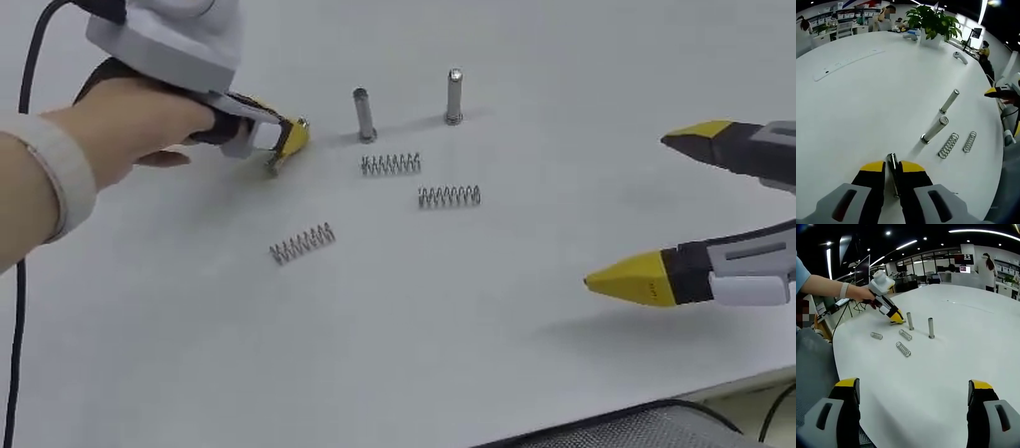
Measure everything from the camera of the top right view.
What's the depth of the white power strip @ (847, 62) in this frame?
About 249 mm from the camera.

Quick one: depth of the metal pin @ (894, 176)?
That's 104 mm.

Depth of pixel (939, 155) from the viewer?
Approximately 141 mm.

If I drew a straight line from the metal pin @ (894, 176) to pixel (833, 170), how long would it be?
It's about 85 mm.

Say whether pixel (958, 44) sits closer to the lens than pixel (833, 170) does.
No

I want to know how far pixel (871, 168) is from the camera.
77 mm.

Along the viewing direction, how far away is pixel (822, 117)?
It's about 127 mm away.

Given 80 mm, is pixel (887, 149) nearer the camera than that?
No

